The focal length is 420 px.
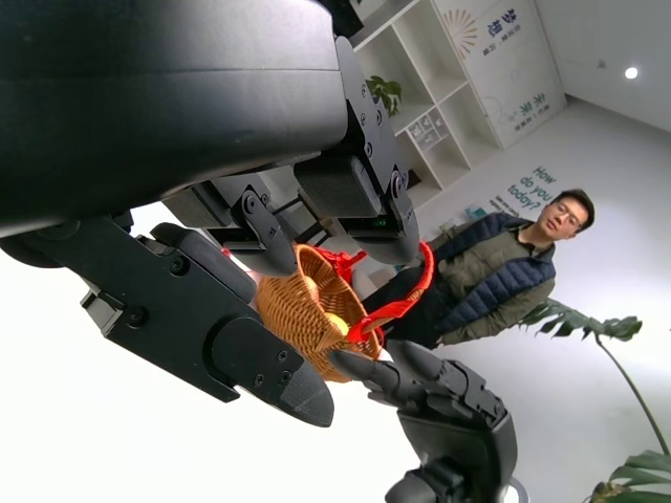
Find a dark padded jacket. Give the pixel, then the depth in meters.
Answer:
(493, 277), 2.011 meters

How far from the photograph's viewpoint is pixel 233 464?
0.33 metres

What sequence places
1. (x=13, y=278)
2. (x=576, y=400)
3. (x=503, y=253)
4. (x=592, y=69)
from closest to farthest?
1. (x=13, y=278)
2. (x=503, y=253)
3. (x=576, y=400)
4. (x=592, y=69)

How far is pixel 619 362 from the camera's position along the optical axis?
2.44 m

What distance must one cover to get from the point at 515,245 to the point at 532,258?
101mm

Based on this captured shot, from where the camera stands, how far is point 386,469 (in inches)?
21.73

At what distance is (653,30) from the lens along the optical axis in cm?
262.7

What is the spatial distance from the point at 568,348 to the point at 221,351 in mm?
2988

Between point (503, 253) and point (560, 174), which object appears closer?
point (503, 253)

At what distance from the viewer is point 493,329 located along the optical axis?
2.09 m

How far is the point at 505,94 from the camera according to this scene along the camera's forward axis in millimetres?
3752

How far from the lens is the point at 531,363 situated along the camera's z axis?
271.0cm

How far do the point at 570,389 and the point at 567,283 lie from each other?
2.492 feet

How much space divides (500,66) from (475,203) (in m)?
1.21

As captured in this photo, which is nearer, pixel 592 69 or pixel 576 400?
pixel 576 400

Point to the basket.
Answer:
[309, 308]

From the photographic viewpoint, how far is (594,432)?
7.575 feet

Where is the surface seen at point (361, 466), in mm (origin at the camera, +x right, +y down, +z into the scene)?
(24, 261, 500)

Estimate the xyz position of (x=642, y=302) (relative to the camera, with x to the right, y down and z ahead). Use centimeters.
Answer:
(186.5, 31.5, 255.1)
